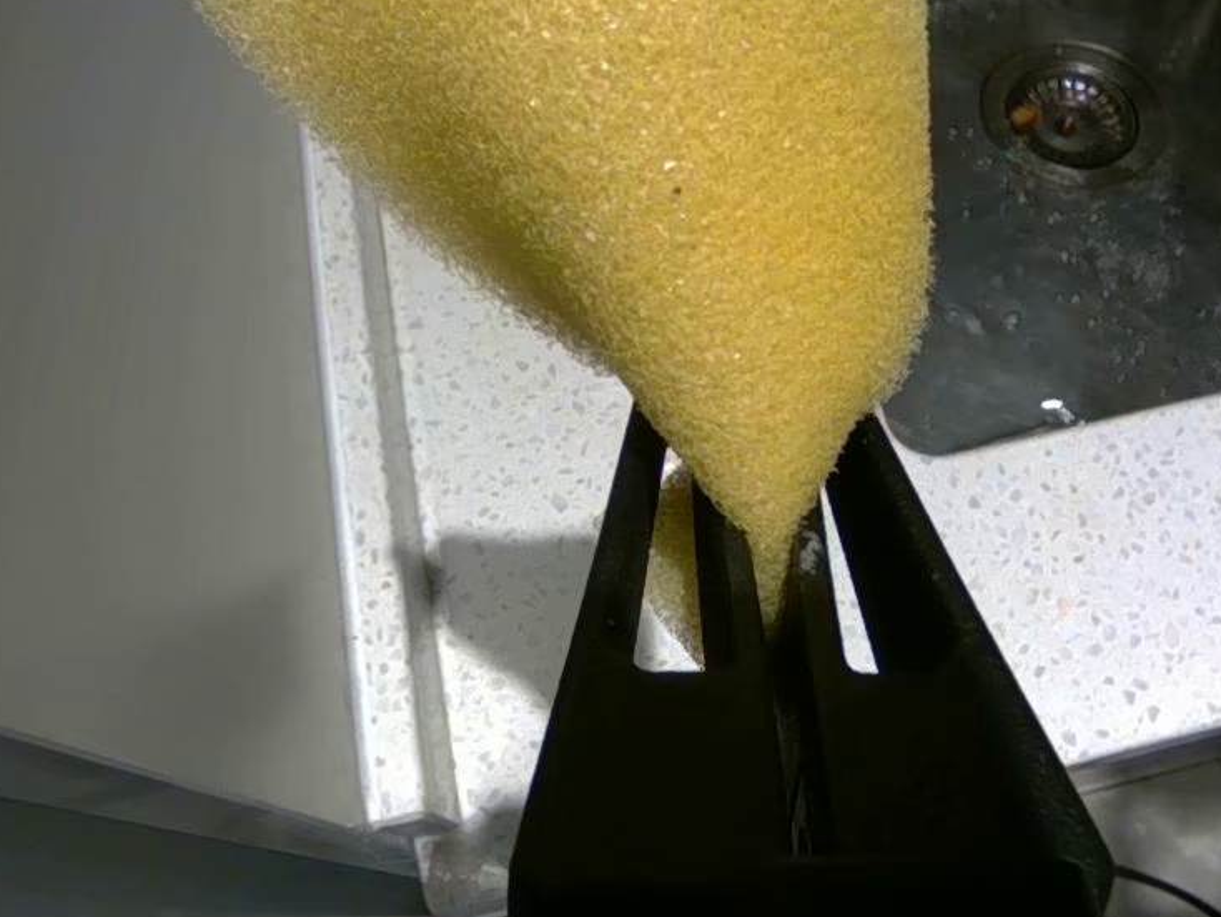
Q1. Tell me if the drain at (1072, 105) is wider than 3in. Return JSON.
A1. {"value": true}

